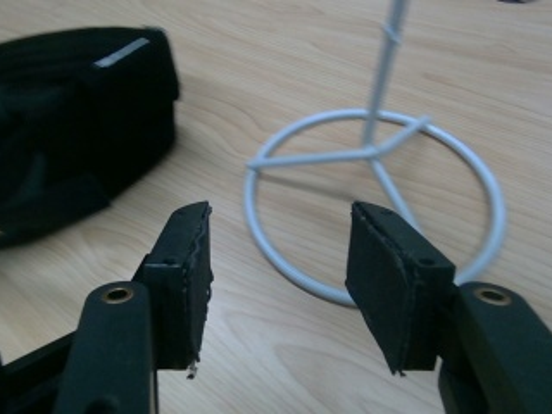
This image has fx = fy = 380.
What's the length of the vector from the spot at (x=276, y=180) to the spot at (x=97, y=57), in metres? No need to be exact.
roughly 0.15 metres
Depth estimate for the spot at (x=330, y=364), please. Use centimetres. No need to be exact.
roughly 16 centimetres
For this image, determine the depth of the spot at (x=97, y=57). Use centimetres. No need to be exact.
roughly 24 centimetres
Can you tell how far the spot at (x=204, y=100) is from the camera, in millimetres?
roughly 273 millimetres
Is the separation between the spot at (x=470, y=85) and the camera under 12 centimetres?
no
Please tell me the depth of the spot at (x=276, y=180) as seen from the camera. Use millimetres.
roughly 223 millimetres
